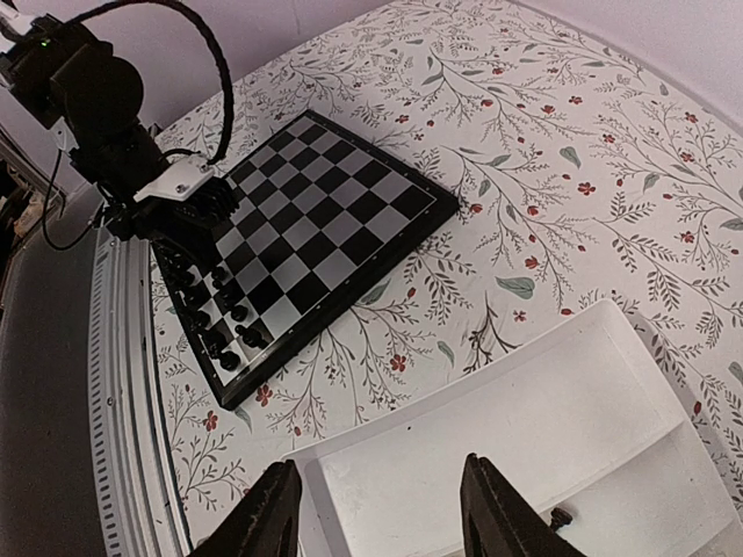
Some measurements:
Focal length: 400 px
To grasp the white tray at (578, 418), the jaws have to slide right.
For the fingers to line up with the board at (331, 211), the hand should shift 1.6 inches left.
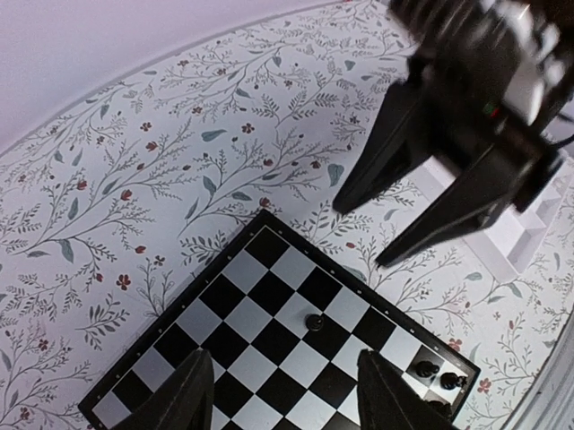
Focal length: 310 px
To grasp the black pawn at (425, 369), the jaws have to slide right.
